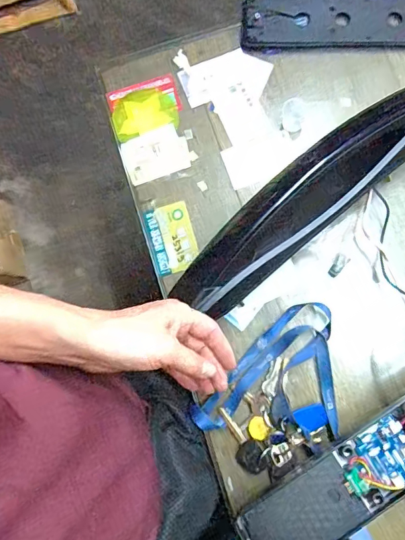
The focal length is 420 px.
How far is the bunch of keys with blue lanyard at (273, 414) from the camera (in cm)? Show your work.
Edge pixels: (325, 305), (204, 431)
Real span ≈ 19.5 cm
Apparent span = √((325 - 204)² + (431 - 305)²) = 175 px
Depth = focal length · real span / apparent span = 420 · 19.5 / 175 = 46.8 cm
